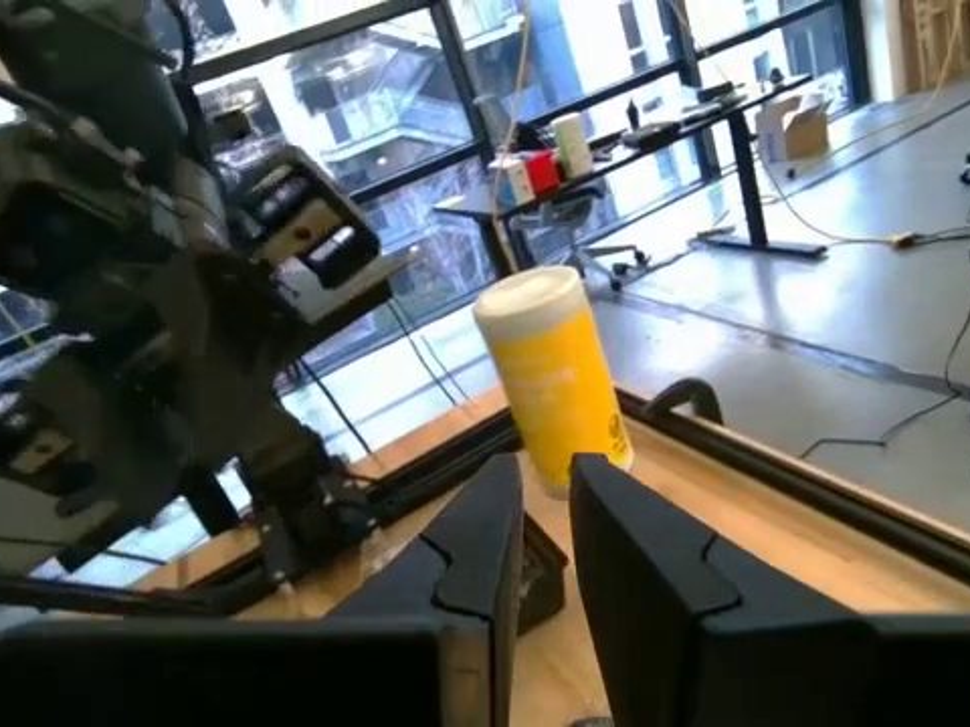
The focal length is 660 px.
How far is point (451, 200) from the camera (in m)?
2.829
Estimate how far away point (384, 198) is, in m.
3.682
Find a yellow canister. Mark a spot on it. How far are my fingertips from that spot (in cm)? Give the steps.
Where the fingertips would meet: pixel (556, 475), depth ≈ 10.9 cm
Yellow canister: pixel (534, 320), depth ≈ 58.1 cm
Ahead = object depth − fingertip depth = 58.1 − 10.9 = 47.2 cm
Right of the fingertips ≈ 2.7 cm
Down from the fingertips ≈ -5.7 cm
Distance = √(ahead² + right² + down²) = √(47.2² + 2.7² + (-5.7)²) = 47.6 cm
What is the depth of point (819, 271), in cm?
287.1
